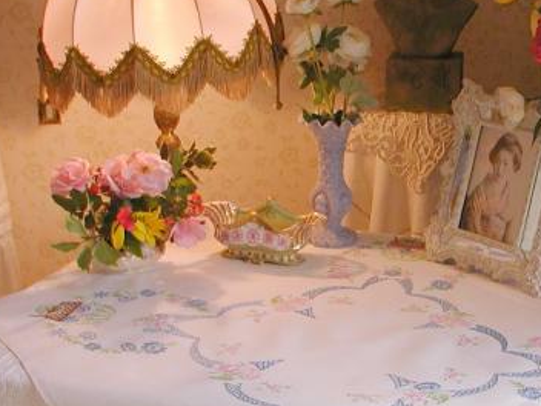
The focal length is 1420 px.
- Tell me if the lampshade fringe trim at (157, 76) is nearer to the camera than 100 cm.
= No.
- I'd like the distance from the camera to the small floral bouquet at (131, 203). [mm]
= 2122
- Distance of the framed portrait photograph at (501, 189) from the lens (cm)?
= 214.3
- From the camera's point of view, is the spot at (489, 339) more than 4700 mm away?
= No.
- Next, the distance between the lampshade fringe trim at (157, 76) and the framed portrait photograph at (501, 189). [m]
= 0.550
